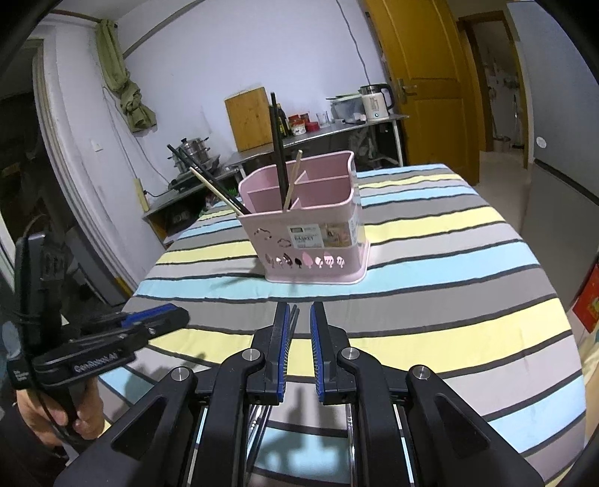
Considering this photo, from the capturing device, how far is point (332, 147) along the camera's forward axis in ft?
5.316

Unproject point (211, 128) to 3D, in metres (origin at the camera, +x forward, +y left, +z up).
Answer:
(1.467, 0.649, 0.920)

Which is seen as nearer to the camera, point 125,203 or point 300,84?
point 125,203

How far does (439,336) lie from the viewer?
0.182m

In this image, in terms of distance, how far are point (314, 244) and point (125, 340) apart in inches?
8.35

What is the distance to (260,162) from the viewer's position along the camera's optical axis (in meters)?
1.504

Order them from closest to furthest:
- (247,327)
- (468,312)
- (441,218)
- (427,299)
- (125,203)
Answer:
(468,312), (427,299), (247,327), (441,218), (125,203)

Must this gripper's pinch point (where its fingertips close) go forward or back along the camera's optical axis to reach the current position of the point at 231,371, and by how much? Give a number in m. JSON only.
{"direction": "back", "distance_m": 0.060}

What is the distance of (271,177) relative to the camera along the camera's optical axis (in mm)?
326

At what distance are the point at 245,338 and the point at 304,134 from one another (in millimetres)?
1448

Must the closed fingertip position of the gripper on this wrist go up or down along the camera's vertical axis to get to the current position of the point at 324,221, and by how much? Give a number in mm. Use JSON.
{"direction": "up", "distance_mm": 67}

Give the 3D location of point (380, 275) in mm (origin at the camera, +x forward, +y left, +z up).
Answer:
(272, -101, -30)

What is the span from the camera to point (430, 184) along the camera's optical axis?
413mm

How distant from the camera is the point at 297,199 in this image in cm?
27.9

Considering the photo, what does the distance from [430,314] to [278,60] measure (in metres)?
1.805

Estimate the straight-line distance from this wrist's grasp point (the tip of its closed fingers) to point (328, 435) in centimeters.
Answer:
12.1

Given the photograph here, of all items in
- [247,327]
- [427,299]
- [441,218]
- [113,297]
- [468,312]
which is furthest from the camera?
[113,297]

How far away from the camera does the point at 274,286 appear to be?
31.6 cm

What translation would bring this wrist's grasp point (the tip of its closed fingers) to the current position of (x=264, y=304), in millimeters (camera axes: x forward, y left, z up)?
(167, 46, -33)

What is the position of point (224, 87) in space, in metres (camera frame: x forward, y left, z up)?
(1.306, 0.541, 1.195)

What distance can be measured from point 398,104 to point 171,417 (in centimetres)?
168.9

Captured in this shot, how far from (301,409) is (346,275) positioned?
165 mm

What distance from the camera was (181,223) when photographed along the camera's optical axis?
4.785 ft

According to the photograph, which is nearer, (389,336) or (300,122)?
(389,336)

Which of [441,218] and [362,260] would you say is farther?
[441,218]

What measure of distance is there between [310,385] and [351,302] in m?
0.106

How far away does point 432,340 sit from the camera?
0.599 ft
